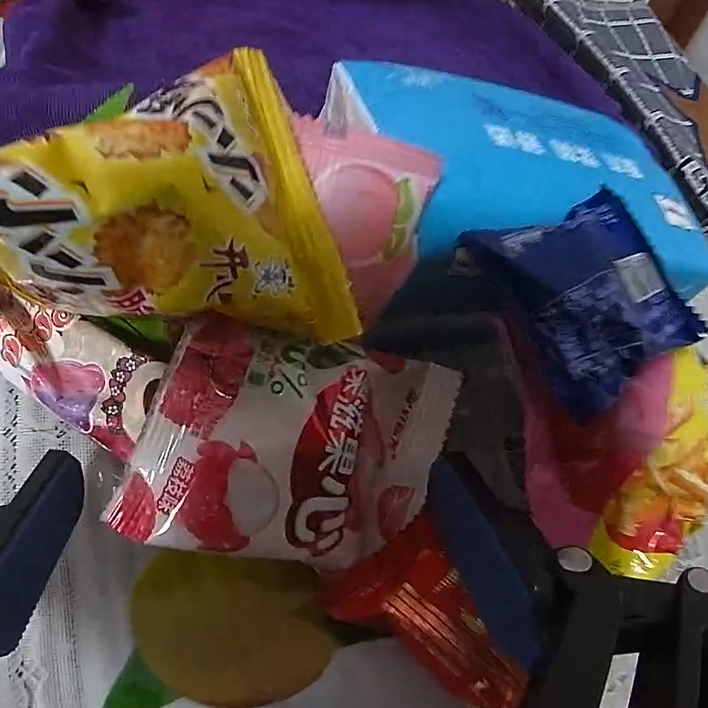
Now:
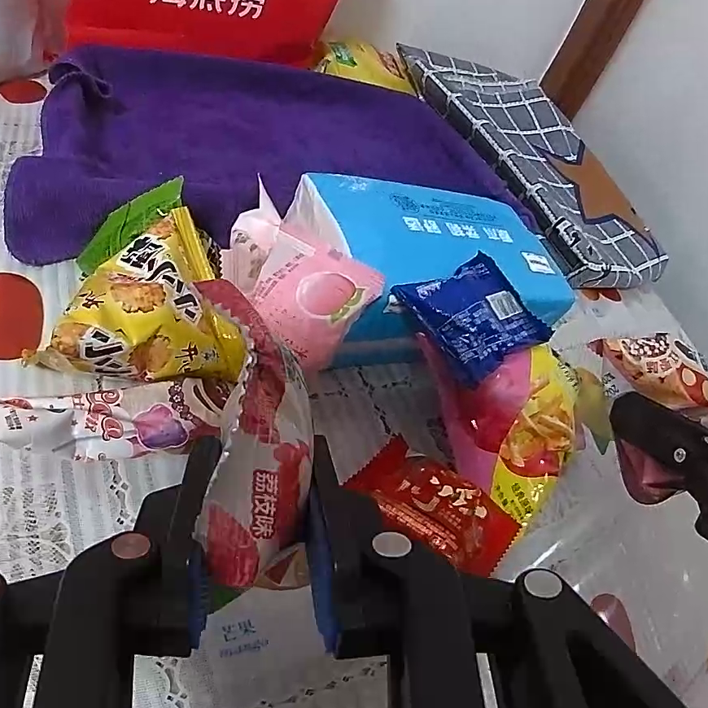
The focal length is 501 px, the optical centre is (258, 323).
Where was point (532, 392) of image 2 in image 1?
[669, 430]
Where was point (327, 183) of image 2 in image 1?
[369, 74]
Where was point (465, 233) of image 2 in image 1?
[578, 157]
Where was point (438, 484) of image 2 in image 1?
hidden
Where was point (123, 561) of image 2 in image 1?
on the gripper
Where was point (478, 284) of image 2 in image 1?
[603, 239]
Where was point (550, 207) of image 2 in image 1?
[674, 143]
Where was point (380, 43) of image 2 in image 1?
out of view
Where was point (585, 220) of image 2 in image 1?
out of view
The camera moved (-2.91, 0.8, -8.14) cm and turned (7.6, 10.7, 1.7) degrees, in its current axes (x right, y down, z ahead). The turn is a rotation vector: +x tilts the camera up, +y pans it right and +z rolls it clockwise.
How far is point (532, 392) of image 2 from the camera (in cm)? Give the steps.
Match in image 1: (669, 430)
Lens distortion: too large to triangulate
Estimated depth ≈ 18.7 cm
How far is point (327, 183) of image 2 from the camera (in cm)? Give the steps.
Match in image 1: (369, 74)
Lens distortion: too large to triangulate
Estimated depth ≈ 23.9 cm
